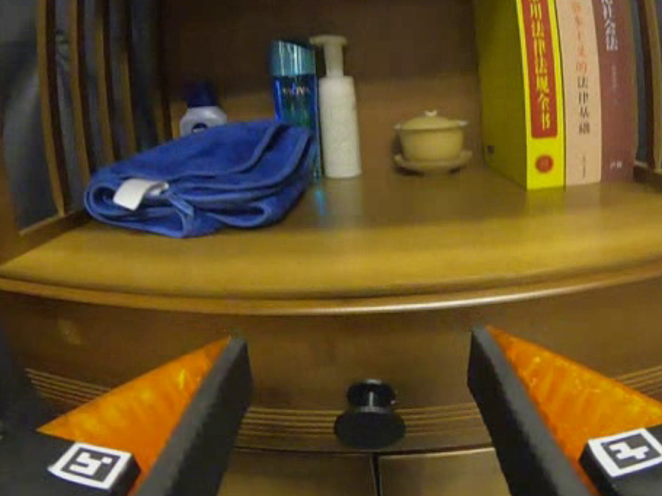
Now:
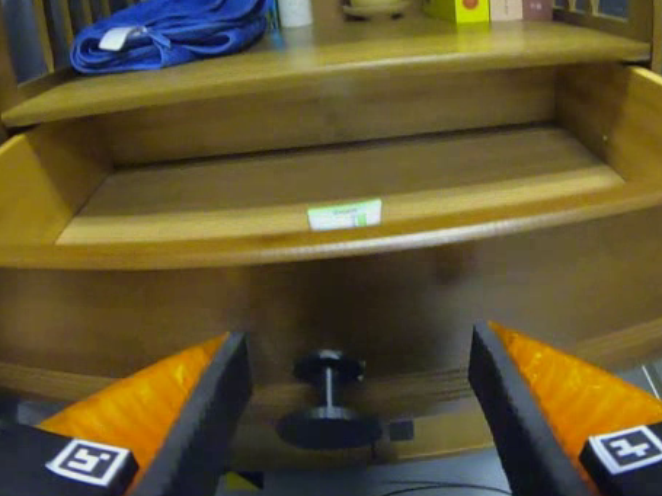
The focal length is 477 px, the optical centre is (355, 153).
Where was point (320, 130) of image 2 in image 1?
hidden
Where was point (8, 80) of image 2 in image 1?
[7, 221]
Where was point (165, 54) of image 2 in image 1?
[187, 223]
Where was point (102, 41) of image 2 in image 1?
[117, 194]
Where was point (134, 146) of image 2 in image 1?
hidden
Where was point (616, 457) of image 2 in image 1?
on the gripper
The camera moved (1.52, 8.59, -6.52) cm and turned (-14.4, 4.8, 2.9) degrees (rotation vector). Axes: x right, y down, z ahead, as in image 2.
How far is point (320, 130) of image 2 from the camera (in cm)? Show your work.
Same point in image 1: hidden, so can't triangulate
Depth ≈ 51.6 cm
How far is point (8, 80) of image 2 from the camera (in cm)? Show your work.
Same point in image 1: (7, 221)
Lens distortion: too large to triangulate
Depth ≈ 34.8 cm
